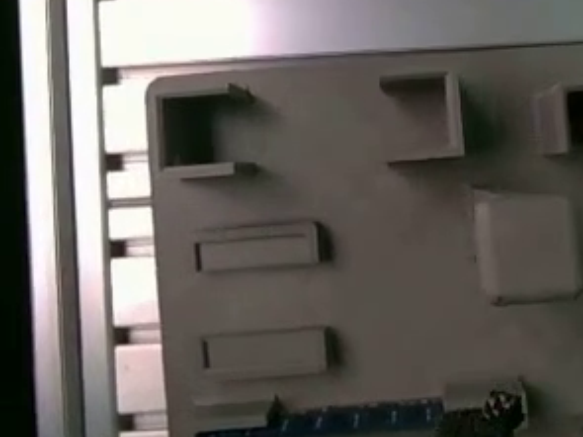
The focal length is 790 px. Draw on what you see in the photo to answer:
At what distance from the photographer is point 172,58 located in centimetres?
37.1

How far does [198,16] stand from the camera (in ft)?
1.21

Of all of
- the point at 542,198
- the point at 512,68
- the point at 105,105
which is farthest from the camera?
the point at 105,105

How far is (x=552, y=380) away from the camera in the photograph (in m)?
0.35

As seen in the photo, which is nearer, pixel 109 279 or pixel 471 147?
pixel 471 147

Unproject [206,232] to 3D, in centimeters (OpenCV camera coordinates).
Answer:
(-3.6, 0.5, 35.7)

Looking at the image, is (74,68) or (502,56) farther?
(74,68)

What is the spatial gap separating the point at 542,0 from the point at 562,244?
17.6 cm

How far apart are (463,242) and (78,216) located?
17.7cm

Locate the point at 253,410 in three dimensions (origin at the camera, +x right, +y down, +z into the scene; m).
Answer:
(-0.015, 0.081, 0.352)

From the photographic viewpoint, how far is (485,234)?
0.21 metres

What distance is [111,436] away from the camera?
0.39m

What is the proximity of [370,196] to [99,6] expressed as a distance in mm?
154

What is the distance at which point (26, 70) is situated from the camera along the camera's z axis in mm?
381

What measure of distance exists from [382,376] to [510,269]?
158 mm

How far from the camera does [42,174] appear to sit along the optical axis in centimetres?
38.2

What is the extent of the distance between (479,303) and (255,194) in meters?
0.11

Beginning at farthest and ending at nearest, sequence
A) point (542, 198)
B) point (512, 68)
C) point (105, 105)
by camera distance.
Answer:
point (105, 105) → point (512, 68) → point (542, 198)

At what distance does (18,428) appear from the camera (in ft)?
4.12

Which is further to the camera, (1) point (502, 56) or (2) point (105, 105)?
(2) point (105, 105)

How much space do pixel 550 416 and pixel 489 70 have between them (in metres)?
0.16

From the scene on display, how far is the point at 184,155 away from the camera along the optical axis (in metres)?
0.35

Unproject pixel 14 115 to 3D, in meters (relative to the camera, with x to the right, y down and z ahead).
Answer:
(-0.402, -0.155, 1.224)
